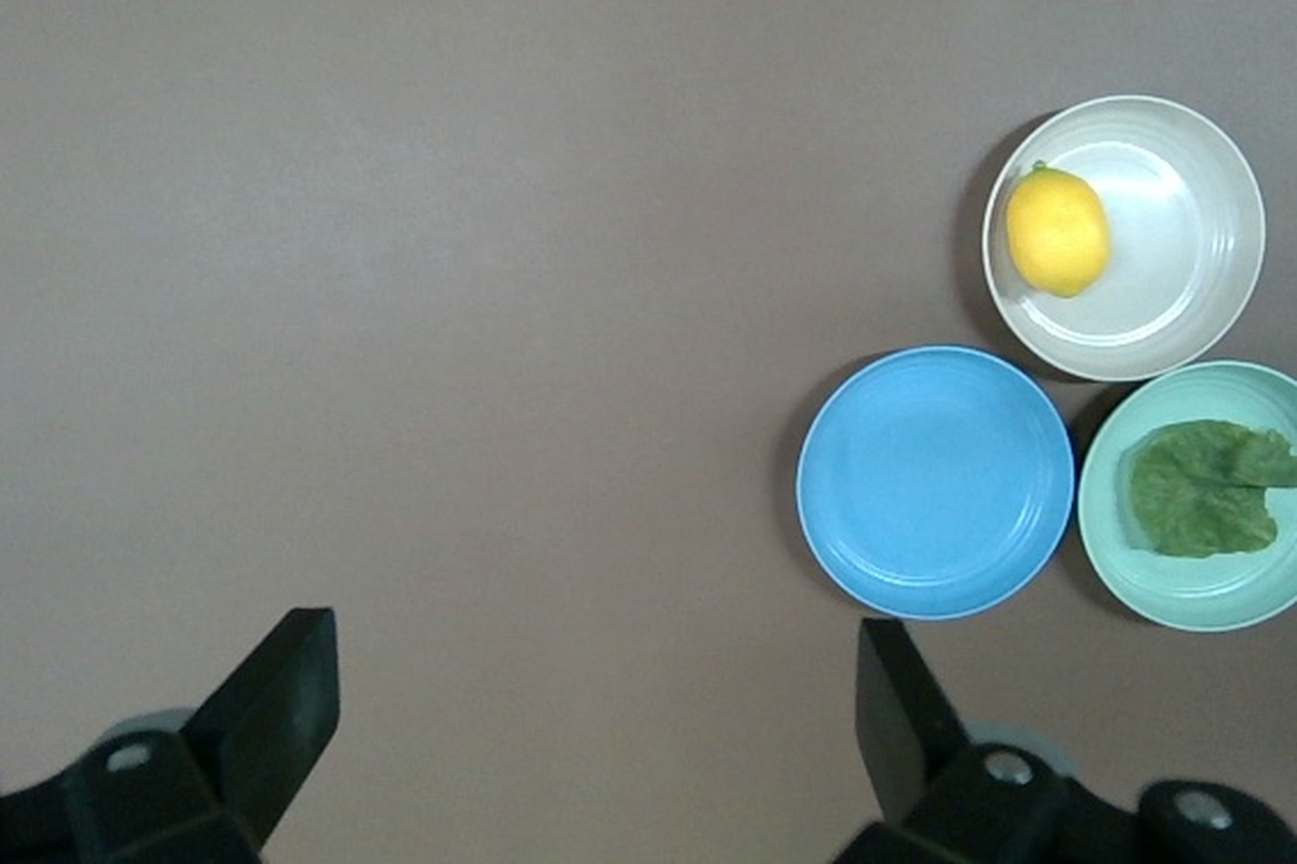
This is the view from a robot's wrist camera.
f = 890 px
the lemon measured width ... 6.7 centimetres
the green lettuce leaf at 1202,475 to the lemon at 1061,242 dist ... 21.5 centimetres
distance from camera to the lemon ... 56.9 centimetres
